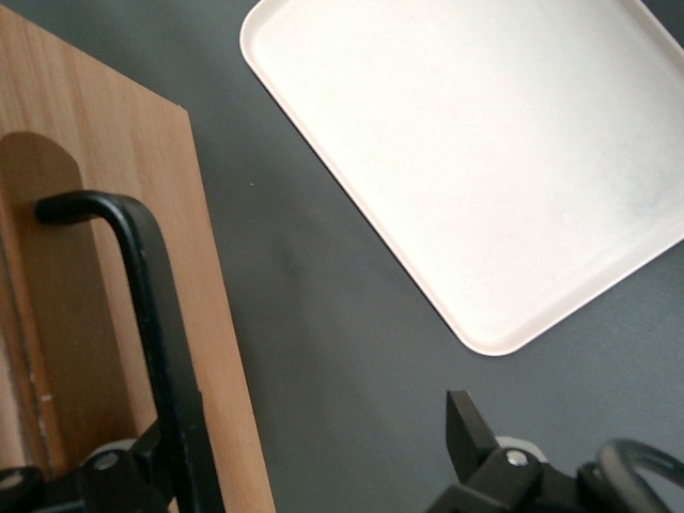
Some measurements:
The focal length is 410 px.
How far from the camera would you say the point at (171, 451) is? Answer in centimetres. 11.4cm or so.
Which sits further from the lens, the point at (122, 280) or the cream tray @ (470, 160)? Looks like the cream tray @ (470, 160).
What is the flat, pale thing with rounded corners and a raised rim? It looks like a shallow tray.
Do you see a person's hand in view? No, there isn't one.
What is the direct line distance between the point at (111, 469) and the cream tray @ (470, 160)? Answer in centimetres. Roughly 33.2cm.
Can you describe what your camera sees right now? A pale, shallow item with rounded corners lies on a dark grey surface at the upper right. On the left is a wooden object with a rounded recess, with a curved black bar in front of it. Black mechanical parts with screws show along the bottom edge.
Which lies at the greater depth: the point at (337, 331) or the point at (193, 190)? The farther one is the point at (337, 331).
